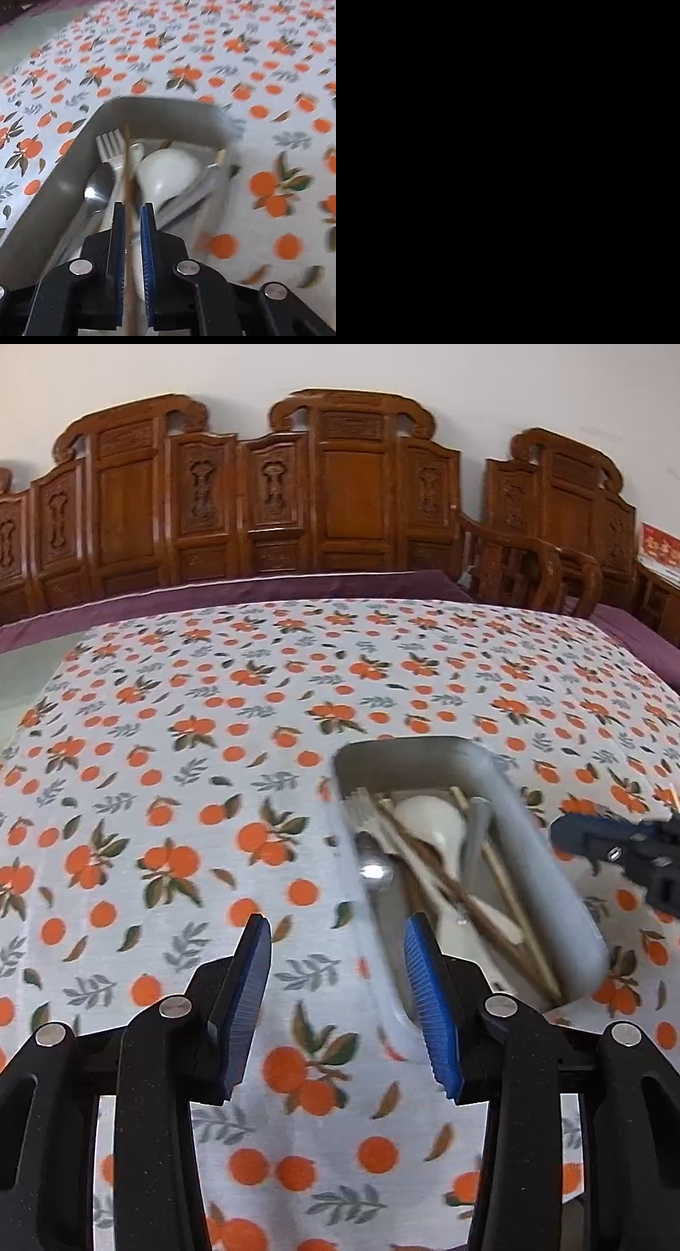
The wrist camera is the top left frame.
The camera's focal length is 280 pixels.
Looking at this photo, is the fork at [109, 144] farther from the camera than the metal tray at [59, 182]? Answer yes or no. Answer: Yes.
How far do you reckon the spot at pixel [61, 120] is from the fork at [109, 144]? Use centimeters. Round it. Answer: 13
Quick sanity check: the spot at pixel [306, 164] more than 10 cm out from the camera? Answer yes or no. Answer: Yes.
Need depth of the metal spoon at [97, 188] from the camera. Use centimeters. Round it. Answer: 23
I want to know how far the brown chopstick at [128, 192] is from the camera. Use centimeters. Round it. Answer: 22
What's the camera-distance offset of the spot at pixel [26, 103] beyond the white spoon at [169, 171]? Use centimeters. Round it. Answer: 16
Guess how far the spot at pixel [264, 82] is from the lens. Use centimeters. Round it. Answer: 31
